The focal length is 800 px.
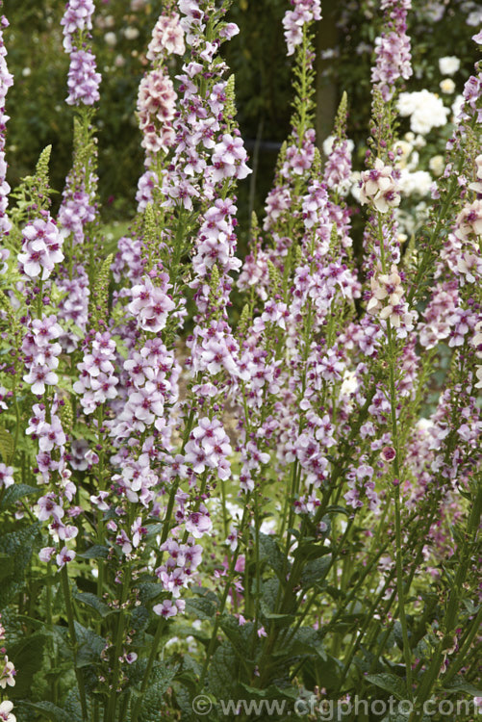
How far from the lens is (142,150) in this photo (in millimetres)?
8430

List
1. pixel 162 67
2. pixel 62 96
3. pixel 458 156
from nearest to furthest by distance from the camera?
1. pixel 458 156
2. pixel 162 67
3. pixel 62 96

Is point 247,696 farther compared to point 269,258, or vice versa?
point 269,258

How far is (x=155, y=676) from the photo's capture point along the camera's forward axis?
206cm

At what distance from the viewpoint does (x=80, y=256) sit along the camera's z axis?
9.23 ft

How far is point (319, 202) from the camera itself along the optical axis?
7.91 feet

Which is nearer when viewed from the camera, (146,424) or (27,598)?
(146,424)

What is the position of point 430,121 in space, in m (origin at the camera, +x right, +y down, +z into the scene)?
(1.29, -1.63, 5.45)

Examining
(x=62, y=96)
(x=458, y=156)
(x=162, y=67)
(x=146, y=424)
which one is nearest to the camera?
(x=146, y=424)

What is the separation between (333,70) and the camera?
671 centimetres

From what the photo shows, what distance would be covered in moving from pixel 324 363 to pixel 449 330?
1.58 ft

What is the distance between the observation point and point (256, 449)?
229cm

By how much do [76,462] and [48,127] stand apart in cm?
742

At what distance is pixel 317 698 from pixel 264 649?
1.39ft

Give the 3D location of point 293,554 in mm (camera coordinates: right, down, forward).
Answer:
(150, 548, 2264)

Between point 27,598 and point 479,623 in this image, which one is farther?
point 27,598

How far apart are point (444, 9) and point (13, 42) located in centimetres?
618

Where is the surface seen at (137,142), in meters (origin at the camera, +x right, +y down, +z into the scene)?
(-1.15, -2.40, 8.84)

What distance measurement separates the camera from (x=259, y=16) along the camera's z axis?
7.61 meters

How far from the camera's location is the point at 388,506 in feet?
9.42

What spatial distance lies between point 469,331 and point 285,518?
0.89 metres

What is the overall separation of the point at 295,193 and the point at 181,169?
77 centimetres

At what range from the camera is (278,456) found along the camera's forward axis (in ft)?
9.17
